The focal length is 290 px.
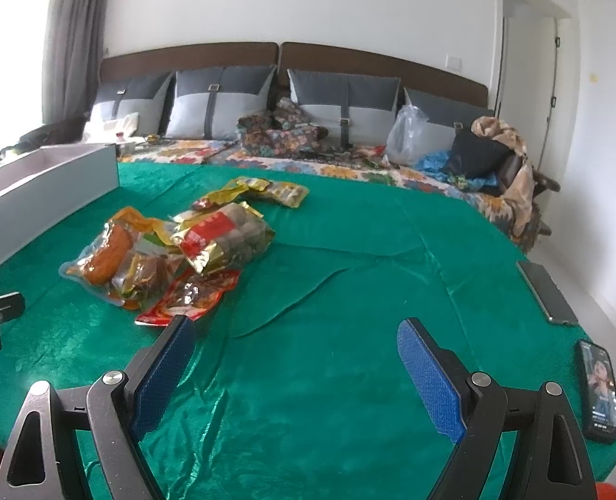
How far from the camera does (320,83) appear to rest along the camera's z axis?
4.346 ft

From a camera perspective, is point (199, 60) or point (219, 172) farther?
point (199, 60)

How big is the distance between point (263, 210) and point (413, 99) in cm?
130.8

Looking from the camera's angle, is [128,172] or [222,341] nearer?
[222,341]

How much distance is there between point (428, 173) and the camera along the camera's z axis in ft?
4.071

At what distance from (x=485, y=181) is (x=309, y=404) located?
136.5 centimetres

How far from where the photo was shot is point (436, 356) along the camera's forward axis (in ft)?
0.280

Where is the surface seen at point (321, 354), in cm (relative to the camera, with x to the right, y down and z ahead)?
(1.3, 9.6, 24.8)

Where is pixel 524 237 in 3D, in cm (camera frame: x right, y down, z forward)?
(103.3, -4.7, 107.5)

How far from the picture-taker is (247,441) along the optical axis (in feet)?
0.550

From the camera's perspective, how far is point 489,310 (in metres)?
0.320

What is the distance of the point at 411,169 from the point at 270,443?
4.389 ft

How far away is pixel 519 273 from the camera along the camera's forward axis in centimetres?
41.2

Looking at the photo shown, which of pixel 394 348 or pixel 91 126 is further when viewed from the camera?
pixel 91 126

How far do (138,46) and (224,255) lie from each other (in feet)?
6.661

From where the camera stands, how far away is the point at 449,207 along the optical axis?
0.647 m

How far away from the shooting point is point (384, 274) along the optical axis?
1.212ft
